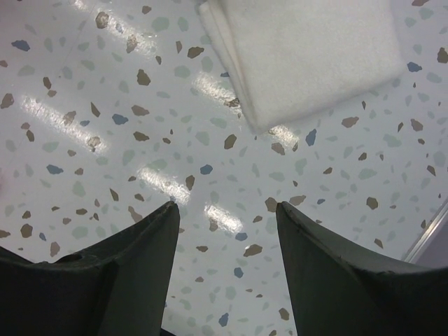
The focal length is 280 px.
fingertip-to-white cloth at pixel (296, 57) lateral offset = Right 0.07m.
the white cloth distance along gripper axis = 0.21m.
